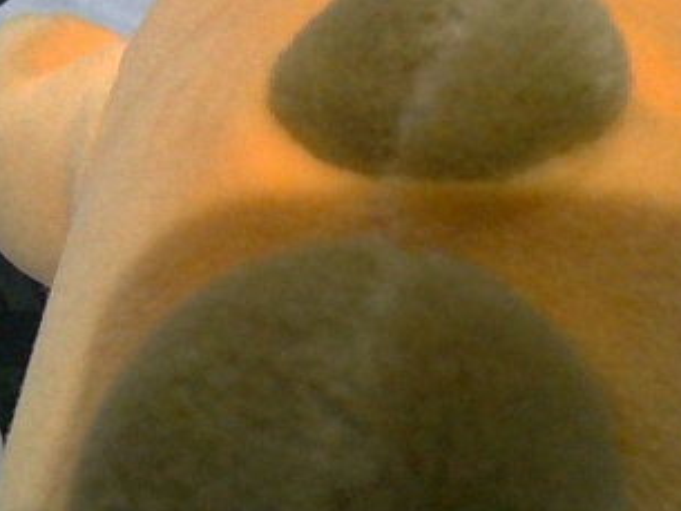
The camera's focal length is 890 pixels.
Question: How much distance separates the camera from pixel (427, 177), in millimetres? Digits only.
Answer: 62

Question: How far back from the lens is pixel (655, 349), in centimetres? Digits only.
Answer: 6.1

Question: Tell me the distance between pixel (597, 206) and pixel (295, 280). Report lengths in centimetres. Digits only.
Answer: 2.2

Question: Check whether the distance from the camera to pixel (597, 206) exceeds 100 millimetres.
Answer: No.

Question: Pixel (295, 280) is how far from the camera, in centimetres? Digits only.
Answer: 6.2

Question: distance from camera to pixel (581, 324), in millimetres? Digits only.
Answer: 61

